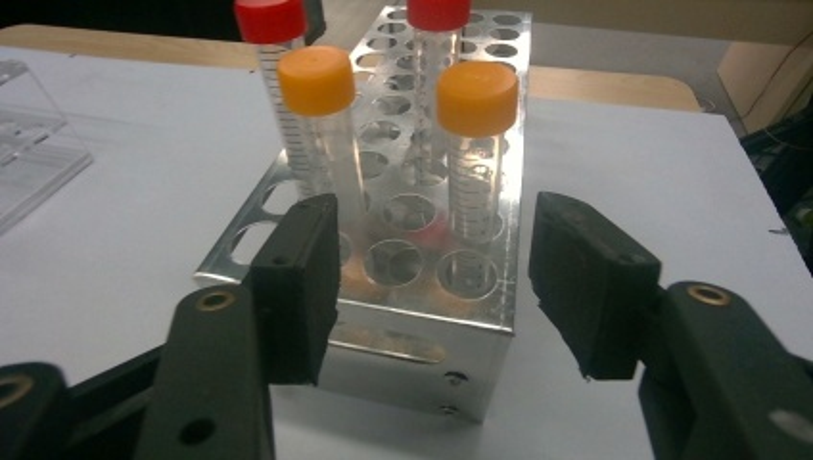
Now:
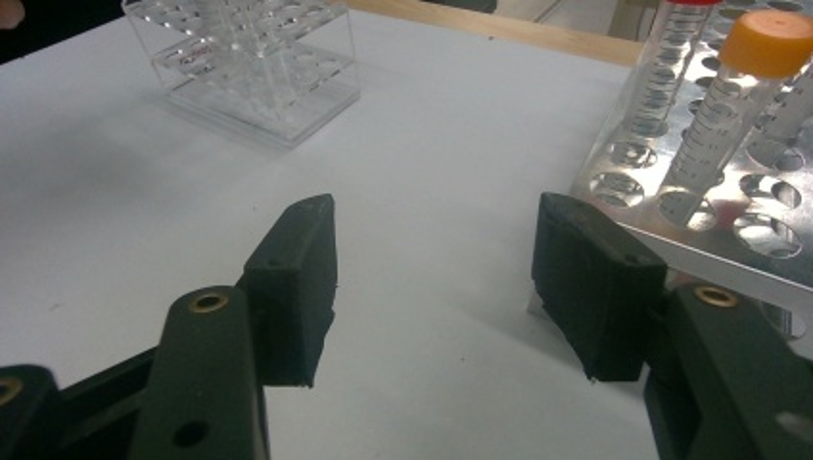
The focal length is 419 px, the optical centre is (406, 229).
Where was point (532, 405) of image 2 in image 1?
out of view
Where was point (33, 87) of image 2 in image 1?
out of view
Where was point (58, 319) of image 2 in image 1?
out of view
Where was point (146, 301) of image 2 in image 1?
out of view
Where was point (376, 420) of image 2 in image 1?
out of view
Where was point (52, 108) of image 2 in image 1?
out of view
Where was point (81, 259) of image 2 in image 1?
out of view
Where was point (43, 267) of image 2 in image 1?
out of view
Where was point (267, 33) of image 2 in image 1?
out of view
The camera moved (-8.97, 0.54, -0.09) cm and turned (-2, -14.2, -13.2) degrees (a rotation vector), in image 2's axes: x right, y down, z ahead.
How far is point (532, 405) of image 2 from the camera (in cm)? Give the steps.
Same point in image 1: out of view, so can't triangulate
Depth by eye ≈ 17.5 cm
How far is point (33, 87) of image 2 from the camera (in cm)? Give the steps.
Same point in image 1: out of view, so can't triangulate
Depth by eye ≈ 37.6 cm
